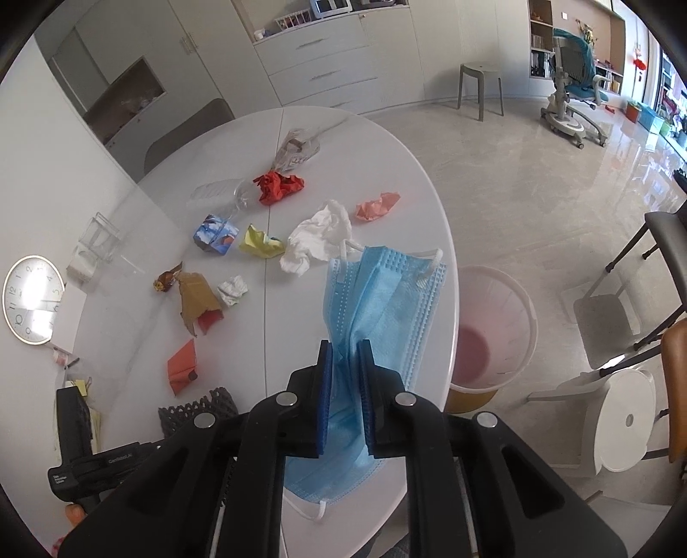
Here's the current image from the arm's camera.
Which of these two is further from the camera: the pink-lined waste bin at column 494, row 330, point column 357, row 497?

Farther: the pink-lined waste bin at column 494, row 330

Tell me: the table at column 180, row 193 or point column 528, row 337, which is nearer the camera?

Point column 528, row 337 is nearer.

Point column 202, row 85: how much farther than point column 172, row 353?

42.9 inches behind.

